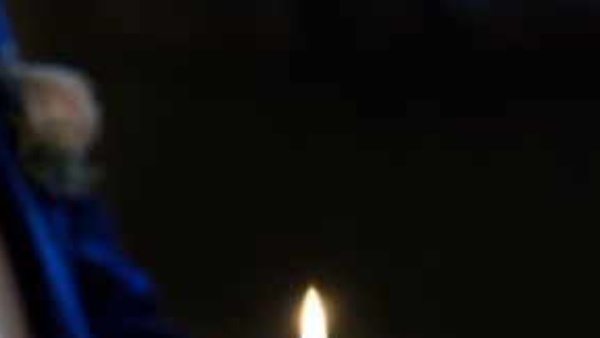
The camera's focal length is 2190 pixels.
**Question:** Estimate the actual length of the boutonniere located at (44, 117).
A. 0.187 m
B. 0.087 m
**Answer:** B

